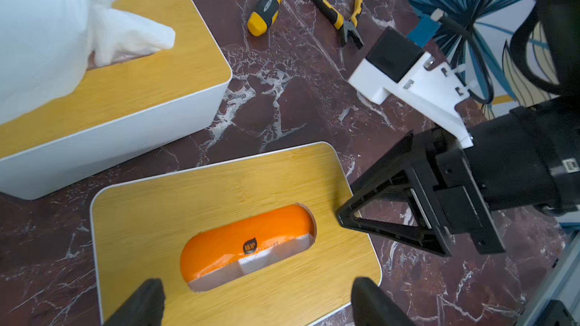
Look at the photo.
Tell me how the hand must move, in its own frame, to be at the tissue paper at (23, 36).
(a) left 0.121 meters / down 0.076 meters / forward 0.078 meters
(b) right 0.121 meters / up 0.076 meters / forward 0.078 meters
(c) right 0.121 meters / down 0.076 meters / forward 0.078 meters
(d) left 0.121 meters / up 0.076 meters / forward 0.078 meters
d

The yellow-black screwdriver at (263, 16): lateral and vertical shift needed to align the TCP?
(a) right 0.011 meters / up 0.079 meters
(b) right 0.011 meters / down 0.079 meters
a

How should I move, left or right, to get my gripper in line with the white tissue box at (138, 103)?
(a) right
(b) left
b

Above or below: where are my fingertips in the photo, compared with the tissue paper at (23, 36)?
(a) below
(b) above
a

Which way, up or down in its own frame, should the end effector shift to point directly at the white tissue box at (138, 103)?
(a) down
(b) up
b

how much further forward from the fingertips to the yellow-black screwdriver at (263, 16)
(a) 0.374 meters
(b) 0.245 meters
a

